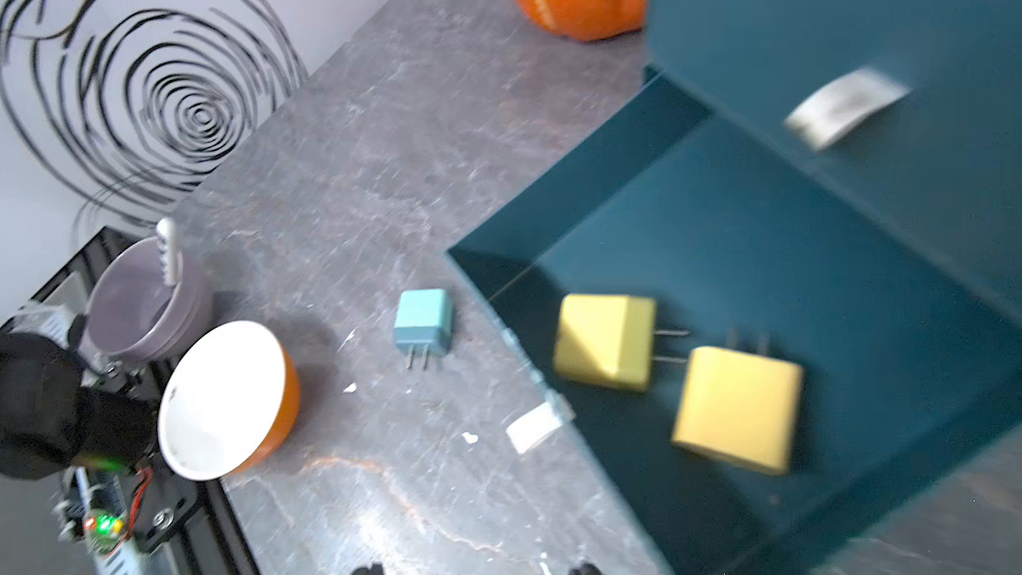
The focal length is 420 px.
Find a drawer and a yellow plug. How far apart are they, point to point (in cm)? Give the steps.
Drawer: pixel (968, 168), depth ≈ 11.1 cm
Yellow plug: pixel (736, 420), depth ≈ 17.9 cm
Difference across the image ≈ 7.6 cm
Depth difference = 17.9 − 11.1 = 6.8 cm
Total distance = √(difference across the image² + depth difference²) = √(7.6² + 6.8²) = 10.2 cm
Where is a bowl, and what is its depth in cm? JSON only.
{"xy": [231, 399], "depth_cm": 37.2}
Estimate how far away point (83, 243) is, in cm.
55.4
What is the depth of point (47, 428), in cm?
31.5
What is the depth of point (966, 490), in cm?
22.8
